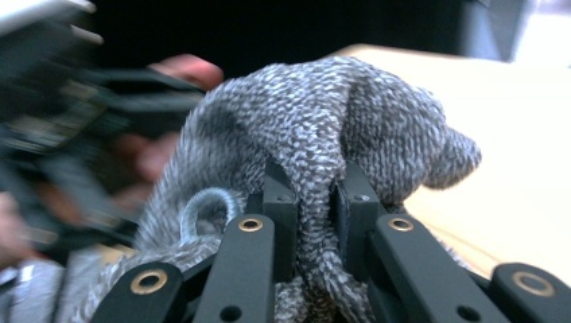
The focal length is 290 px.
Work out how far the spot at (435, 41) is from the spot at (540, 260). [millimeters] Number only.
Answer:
1300
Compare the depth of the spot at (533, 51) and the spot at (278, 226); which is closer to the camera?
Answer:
spot at (278, 226)
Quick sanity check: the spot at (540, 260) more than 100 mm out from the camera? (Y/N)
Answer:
Y
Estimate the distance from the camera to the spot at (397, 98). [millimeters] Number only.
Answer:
91
